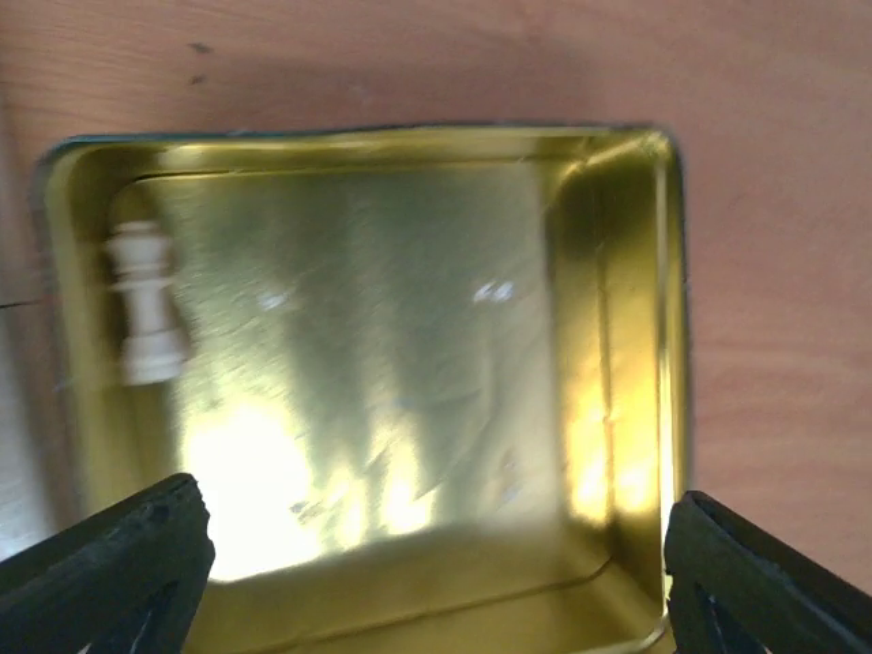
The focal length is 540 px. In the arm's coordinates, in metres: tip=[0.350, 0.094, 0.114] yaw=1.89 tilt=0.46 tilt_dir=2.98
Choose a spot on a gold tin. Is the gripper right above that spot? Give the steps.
Gold tin: at (425, 414)
Going straight down, the gripper lands at: (383, 394)
Offset right in the picture ≈ 0.015 m
Offset up in the picture ≈ -0.008 m
Picture right, in the arm's axes = (cos(yaw), sin(yaw)) = (cos(1.89), sin(1.89)) = (-0.314, 0.949)
Picture up, in the arm's axes = (-sin(yaw), cos(yaw)) = (-0.949, -0.314)
Move = offset right × picture right + offset up × picture up = 0.015 × (-0.314, 0.949) + (-0.008) × (-0.949, -0.314) = (0.003, 0.017) m
Goal = tip + move = (0.350, 0.094) + (0.003, 0.017) = (0.353, 0.111) m
Distance to move = √(0.003² + 0.017²) = 0.017 m
Lined up (within 0.02 m)? 0.017 < 0.02, so yes
